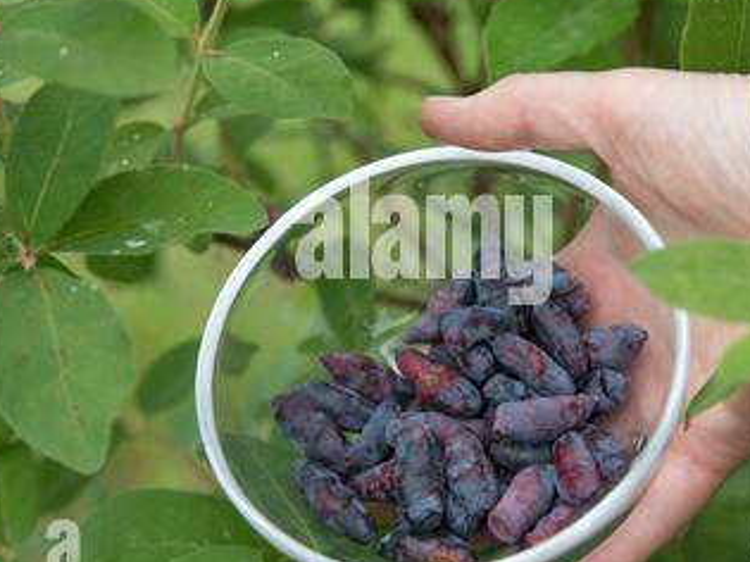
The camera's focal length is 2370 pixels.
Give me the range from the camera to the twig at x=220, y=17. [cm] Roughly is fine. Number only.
57
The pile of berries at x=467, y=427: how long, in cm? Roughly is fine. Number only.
9
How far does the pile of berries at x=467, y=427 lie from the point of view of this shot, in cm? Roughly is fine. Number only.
60
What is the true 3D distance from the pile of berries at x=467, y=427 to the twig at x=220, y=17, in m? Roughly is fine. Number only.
0.12
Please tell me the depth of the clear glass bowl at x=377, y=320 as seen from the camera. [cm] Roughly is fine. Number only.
66
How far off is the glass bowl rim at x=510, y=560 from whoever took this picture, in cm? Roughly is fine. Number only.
56
